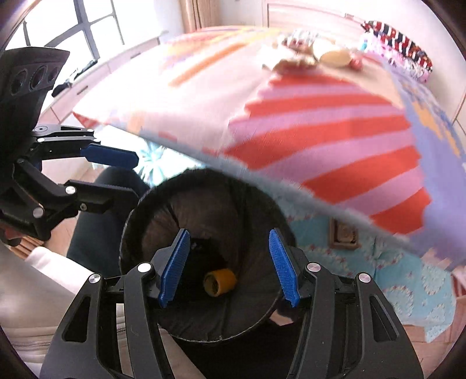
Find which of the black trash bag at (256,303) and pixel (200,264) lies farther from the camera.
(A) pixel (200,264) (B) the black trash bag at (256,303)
A
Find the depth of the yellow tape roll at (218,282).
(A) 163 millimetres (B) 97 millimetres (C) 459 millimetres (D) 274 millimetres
D
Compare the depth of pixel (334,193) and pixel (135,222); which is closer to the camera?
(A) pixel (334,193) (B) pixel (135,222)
A
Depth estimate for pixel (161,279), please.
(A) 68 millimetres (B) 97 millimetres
A
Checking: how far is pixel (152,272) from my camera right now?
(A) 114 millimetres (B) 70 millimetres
B
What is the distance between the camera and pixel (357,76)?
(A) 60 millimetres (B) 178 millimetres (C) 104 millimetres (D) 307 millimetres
B
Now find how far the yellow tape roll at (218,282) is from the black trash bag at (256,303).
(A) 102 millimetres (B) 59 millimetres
A
